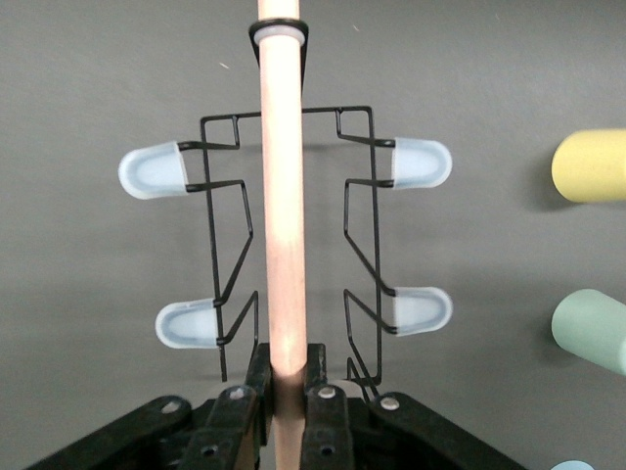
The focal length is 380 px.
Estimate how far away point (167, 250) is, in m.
0.39
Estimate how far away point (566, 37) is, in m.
0.38
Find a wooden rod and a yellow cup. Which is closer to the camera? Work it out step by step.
Wooden rod: at (279, 61), depth ~ 12.2 cm
Yellow cup: at (590, 159), depth ~ 35.6 cm
Compare the depths: 12.2 < 35.6
Closer to the camera: wooden rod
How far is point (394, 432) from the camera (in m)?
0.10
